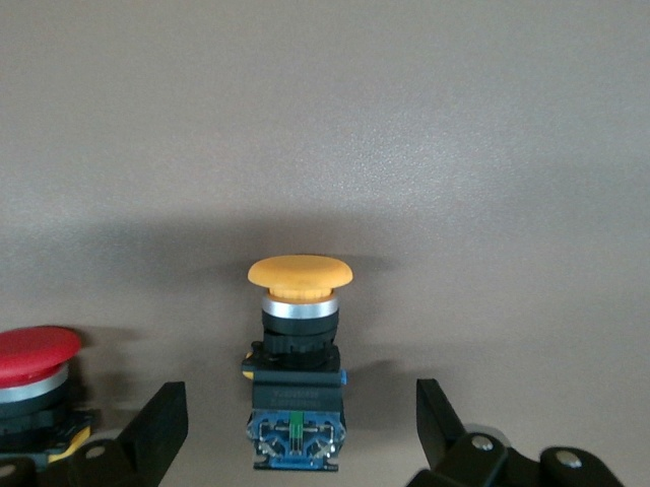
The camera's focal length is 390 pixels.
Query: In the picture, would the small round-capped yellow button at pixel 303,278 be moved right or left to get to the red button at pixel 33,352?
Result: left
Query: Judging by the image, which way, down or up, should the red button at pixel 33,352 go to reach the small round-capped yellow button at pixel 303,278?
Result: up
